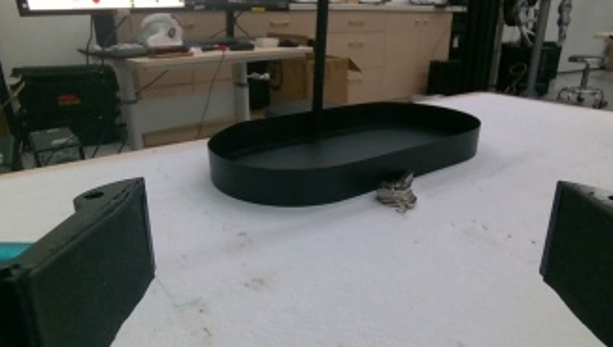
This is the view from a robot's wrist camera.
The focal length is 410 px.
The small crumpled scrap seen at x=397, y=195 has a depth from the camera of 31.7 cm.
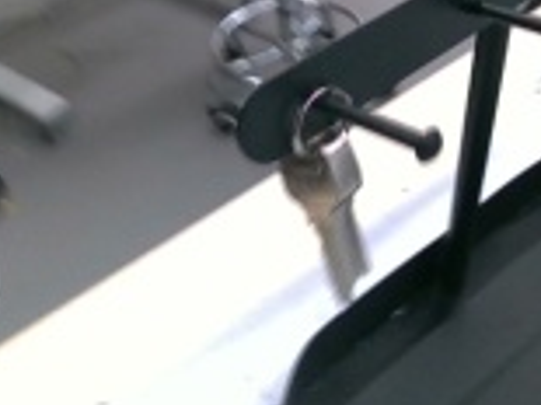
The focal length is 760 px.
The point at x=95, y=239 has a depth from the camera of 139.9 cm.
